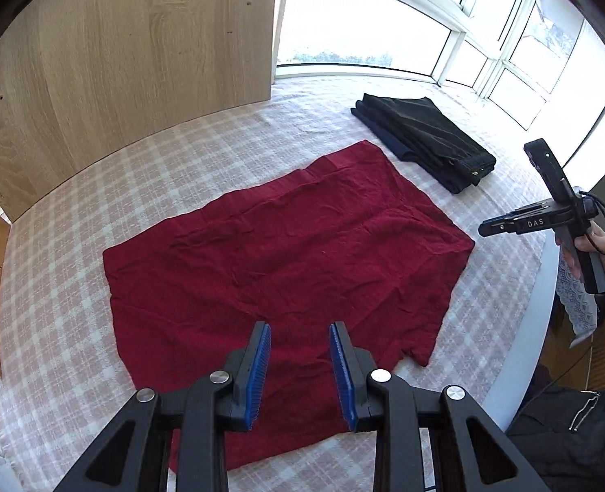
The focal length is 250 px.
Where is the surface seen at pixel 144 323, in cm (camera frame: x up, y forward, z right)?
(-6.5, 17.9, -13.7)

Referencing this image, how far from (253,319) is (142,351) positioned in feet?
0.339

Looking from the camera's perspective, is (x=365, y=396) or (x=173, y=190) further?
(x=173, y=190)

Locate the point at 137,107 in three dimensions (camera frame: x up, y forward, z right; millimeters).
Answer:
(215, 274, -245)

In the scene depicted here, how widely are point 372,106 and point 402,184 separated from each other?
19.7 cm

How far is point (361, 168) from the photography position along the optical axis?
32.5cm

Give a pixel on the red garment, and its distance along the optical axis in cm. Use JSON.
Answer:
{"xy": [280, 272], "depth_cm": 22.7}

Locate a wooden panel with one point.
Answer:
[121,80]

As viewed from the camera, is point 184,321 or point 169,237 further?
point 169,237

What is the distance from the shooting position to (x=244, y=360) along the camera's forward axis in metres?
0.085

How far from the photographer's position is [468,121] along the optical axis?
638 mm

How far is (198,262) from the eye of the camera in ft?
0.716

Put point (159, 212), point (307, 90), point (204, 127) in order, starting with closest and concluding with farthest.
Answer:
point (159, 212) → point (204, 127) → point (307, 90)

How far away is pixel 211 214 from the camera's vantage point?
0.247m

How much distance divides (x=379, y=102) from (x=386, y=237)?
0.300 meters

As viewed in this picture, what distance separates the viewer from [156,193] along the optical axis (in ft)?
0.856

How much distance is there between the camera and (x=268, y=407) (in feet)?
0.532

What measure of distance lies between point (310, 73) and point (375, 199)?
1.453 ft

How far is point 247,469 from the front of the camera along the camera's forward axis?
133 mm
